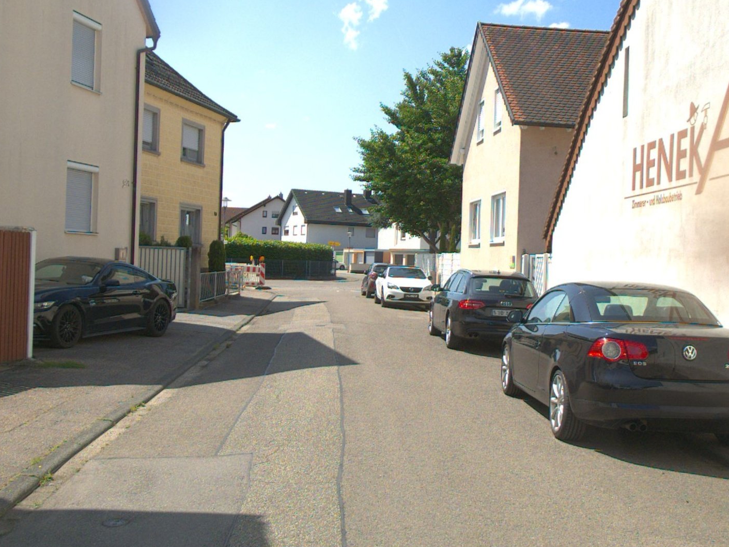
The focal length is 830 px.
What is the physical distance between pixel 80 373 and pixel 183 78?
22728mm

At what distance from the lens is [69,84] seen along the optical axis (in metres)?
16.9

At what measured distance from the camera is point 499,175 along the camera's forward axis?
24.2 metres

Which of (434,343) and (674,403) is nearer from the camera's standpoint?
(674,403)

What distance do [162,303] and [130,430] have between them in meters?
8.14

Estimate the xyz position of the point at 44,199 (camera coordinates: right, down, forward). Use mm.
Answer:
(-6189, -1357, 16201)

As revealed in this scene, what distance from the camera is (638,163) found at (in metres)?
11.8

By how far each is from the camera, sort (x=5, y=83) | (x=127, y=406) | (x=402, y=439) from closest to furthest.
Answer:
(x=402, y=439), (x=127, y=406), (x=5, y=83)

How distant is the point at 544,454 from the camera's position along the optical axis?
23.0ft

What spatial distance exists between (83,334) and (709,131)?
9.64 metres

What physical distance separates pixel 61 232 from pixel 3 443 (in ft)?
35.2

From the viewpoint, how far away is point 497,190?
2437cm

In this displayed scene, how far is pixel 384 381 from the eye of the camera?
10.7 m

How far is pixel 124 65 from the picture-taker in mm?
18780

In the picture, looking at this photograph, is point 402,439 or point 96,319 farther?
point 96,319

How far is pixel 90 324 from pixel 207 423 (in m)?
6.26

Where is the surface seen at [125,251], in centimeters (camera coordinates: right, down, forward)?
(-542, -49, 1899)

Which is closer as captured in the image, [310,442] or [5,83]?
[310,442]

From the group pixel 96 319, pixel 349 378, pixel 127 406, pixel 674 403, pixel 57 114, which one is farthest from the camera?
pixel 57 114

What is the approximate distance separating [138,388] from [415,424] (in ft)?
12.5

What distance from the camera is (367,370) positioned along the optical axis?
11577 mm

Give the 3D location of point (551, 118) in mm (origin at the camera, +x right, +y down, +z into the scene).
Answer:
(4795, -3774, 21275)

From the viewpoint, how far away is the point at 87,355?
12.5 meters
